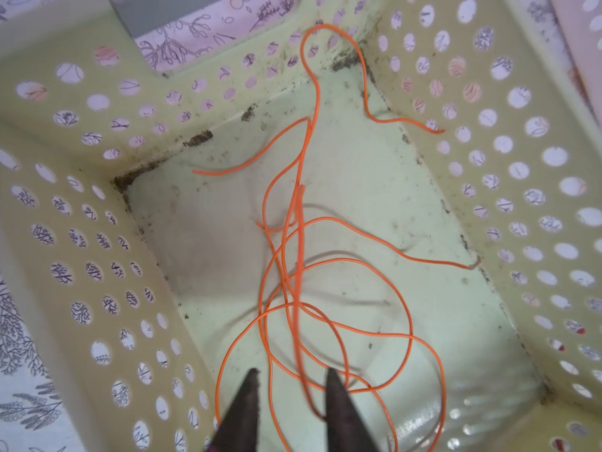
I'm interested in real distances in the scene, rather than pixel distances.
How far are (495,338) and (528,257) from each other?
2.41 inches

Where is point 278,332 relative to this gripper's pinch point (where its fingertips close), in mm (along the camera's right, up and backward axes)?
(-11, -8, -63)

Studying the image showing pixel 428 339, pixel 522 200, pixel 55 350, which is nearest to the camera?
pixel 55 350

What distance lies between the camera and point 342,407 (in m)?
0.07

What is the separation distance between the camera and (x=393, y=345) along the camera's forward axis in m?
0.16

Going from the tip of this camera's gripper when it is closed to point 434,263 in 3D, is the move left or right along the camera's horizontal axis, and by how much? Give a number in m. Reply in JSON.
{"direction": "right", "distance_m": 0.095}

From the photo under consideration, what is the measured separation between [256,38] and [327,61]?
2.55 inches

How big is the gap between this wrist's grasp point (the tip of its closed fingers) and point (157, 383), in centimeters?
5.8

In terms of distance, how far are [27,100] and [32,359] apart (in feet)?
0.45

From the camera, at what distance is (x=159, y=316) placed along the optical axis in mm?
129

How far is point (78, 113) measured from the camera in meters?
0.11

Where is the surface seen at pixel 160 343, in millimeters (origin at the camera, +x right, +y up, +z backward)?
(-69, -53, -118)

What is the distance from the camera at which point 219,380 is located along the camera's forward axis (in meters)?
0.14

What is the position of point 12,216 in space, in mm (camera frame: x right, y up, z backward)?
(-95, 3, -79)

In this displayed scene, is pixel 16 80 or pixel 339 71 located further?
pixel 339 71

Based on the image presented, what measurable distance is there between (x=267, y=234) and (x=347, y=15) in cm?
12.8

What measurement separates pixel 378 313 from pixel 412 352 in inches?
1.31

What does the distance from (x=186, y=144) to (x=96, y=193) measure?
5.7 cm

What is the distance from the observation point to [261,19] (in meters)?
0.12

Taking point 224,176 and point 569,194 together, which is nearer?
point 569,194

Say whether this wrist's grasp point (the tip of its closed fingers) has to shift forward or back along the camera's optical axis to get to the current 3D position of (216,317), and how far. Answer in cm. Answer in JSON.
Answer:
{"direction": "forward", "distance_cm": 6.0}

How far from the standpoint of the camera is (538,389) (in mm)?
174

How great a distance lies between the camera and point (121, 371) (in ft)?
0.29

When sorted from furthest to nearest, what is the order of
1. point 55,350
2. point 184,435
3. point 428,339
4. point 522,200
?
point 428,339 → point 522,200 → point 184,435 → point 55,350

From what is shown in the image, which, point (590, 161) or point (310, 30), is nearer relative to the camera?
point (590, 161)

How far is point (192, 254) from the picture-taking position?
15.5 centimetres

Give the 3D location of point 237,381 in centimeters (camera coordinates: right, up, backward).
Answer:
(-3.9, -8.8, -14.8)
